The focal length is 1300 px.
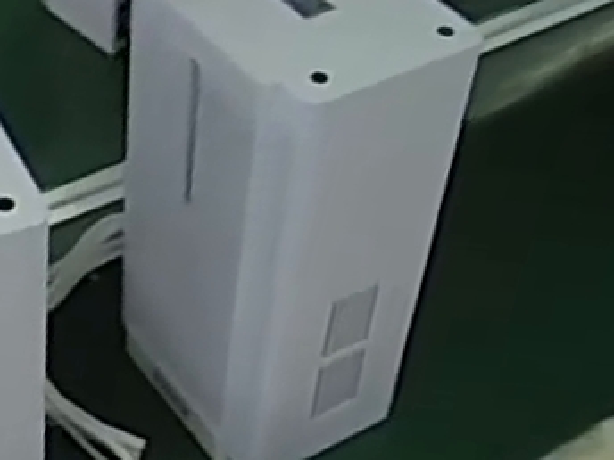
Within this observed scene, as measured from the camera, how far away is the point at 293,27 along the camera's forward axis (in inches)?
30.49

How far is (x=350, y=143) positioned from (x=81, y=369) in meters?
0.37

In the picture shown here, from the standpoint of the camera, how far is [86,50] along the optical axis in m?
1.29

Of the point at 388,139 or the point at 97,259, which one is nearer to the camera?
the point at 388,139

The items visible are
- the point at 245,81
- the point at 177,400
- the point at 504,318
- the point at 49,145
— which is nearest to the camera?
the point at 245,81

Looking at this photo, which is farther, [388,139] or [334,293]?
[334,293]

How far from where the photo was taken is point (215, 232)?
83.7 centimetres

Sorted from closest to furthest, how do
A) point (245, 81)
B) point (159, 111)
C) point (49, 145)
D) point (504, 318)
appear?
1. point (245, 81)
2. point (159, 111)
3. point (504, 318)
4. point (49, 145)

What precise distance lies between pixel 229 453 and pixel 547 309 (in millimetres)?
277

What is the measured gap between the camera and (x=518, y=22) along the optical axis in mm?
1460

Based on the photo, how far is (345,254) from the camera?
84.7cm

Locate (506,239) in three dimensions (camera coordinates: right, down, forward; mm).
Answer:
(158, 8, 1085)

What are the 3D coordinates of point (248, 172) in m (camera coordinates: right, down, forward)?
(-0.035, -0.035, 0.781)

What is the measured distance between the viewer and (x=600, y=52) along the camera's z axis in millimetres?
1419

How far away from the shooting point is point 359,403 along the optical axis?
97.0cm

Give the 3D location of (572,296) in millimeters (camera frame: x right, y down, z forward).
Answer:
(201, 51, 1040)

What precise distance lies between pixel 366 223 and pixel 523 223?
27.9 cm

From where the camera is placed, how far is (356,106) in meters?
0.76

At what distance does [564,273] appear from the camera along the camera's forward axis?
1.04 m

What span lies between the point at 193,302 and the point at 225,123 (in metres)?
0.17

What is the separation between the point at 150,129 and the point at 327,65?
6.65 inches

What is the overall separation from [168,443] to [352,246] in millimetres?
241
